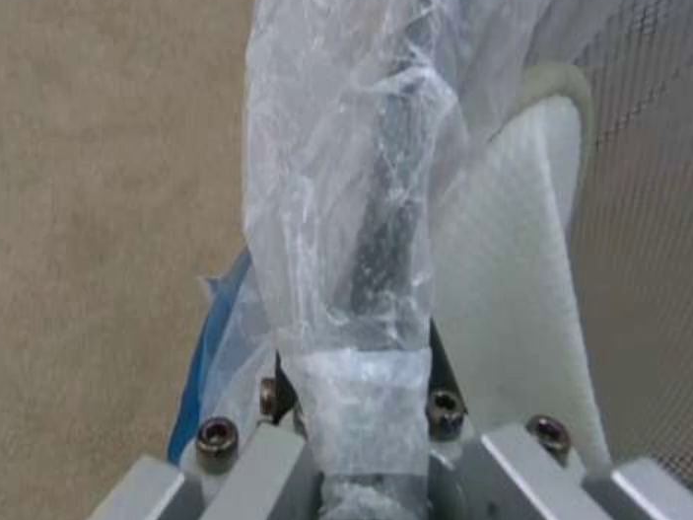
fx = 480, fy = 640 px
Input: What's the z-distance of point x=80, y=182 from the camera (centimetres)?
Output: 50.0
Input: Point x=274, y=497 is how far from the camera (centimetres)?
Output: 7.3
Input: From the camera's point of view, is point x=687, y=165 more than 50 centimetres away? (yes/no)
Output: no
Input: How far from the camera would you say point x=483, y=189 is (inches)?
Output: 6.1
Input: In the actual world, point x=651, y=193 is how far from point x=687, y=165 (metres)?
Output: 0.014
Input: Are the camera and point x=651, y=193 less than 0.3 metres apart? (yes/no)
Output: yes
